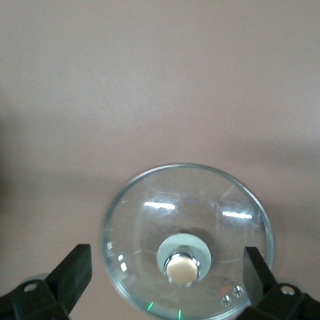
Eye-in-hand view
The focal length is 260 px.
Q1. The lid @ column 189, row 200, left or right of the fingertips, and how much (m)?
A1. Right 0.017 meters

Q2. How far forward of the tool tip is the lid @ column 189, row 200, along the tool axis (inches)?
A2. 7.4 inches

